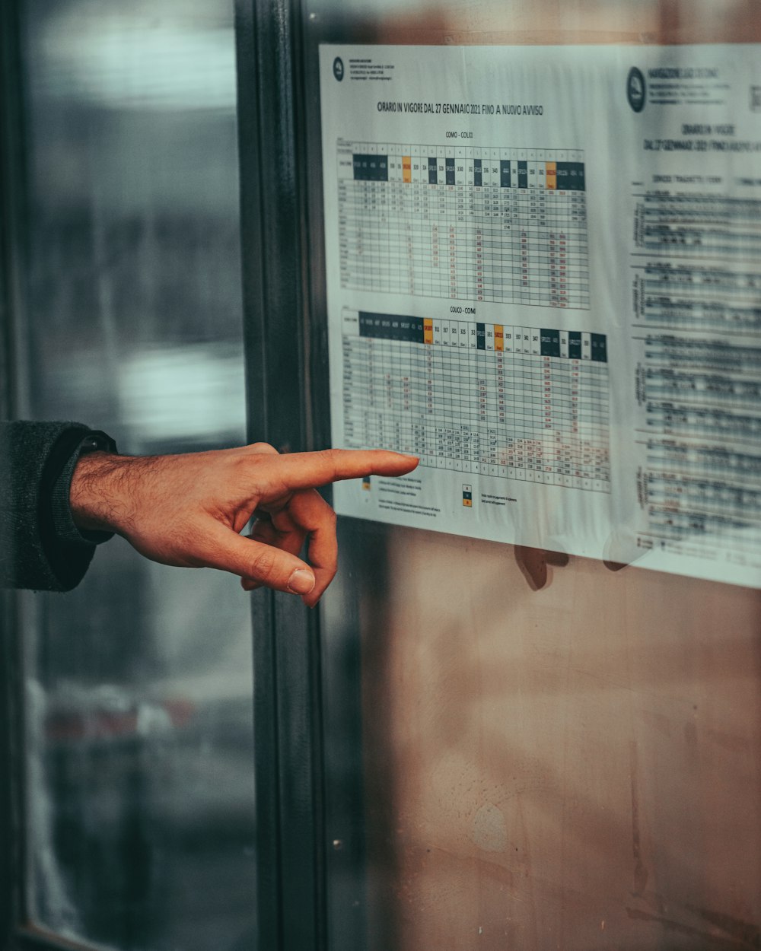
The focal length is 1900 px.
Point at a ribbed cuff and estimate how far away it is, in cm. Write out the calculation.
Pixel: (65, 490)
Opposite edges: (68, 541), (86, 433)
Size in the image = sqrt((86 - 68)^2 + (541 - 433)^2) = 109 px
True size ≈ 7.3 cm
Depth = focal length * true size / size in the image = 1900 * 7.3 / 109 = 127.2 cm
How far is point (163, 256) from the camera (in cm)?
135.0
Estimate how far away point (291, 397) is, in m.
1.28
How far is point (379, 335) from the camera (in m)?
1.23
